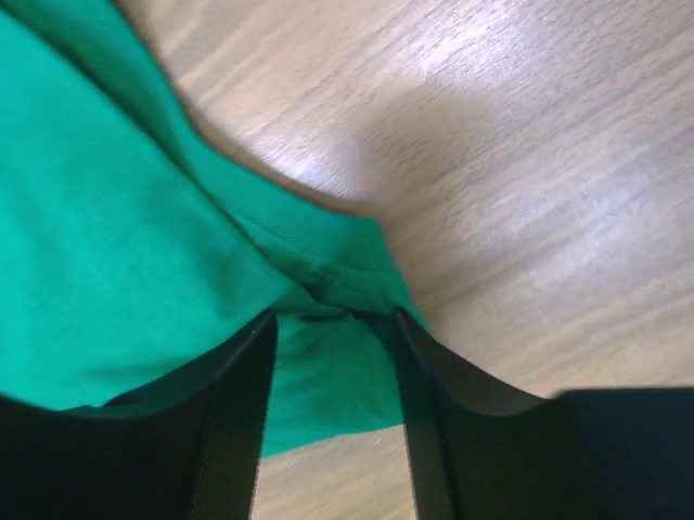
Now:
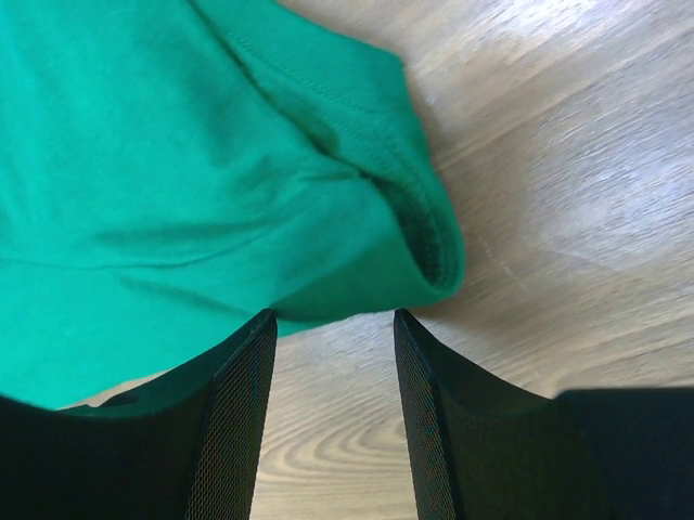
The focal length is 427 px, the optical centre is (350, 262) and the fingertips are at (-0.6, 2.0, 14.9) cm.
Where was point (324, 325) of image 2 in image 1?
[327, 439]
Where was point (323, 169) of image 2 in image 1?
[320, 312]
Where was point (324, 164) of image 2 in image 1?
[321, 308]
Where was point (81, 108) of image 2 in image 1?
[78, 264]
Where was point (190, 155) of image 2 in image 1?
[196, 308]
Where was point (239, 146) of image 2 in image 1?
[242, 299]
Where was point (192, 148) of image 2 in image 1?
[199, 303]
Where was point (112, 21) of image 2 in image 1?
[120, 200]
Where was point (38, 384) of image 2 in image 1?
out of view
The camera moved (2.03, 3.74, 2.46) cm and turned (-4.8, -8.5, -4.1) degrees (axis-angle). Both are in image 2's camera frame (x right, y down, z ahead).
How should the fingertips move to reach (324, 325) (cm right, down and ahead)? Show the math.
Same point in image 1: (327, 439)
Lens distortion: small
Corrected for the turn = (327, 439) rotated by (4.8, 8.5, 4.1) degrees = (379, 399)
Shift in y = 399 - 325 = 74 px
Pixels from centre = 399 - 262 = 137 px
Depth = (focal length * move down - pixels from centre * move ahead) / shift = (427 * 3.74 - 137 * 2.46) / 74 = (1596.98 - 337.02) / 74 = 1259.96 / 74 = 17.0 cm
Right of the camera = (x - centre x) * depth / focal length = (324 - 350) * 17.0 / 427 = -1.0 cm
Down from the camera = (y - centre y) * depth / focal length = (325 - 262) * 17.0 / 427 = 2.5 cm
Offset = (right, down, depth) - fingertips = (-1.0, 2.5, 17.0) - (-0.6, 2.0, 14.9) = (-0.4, 0.5, 2.1) cm
Between the fingers? no
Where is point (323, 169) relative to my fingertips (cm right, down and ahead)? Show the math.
Same point in image 1: (320, 312)
Lens distortion: small
Corrected for the turn = (320, 312) rotated by (4.8, 8.5, 4.1) degrees = (381, 276)
Shift in y = 276 - 169 = 107 px
Pixels from centre = 276 - 262 = 14 px
Depth = (focal length * move down - pixels from centre * move ahead) / shift = (427 * 3.74 - 14 * 2.46) / 107 = (1596.98 - 34.44) / 107 = 1562.54 / 107 = 14.6 cm
Right of the camera = (x - centre x) * depth / focal length = (323 - 350) * 14.6 / 427 = -0.9 cm
Down from the camera = (y - centre y) * depth / focal length = (169 - 262) * 14.6 / 427 = -3.2 cm
Offset = (right, down, depth) - fingertips = (-0.9, -3.2, 14.6) - (-0.6, 2.0, 14.9) = (-0.3, -5.2, -0.3) cm
Between the fingers? no
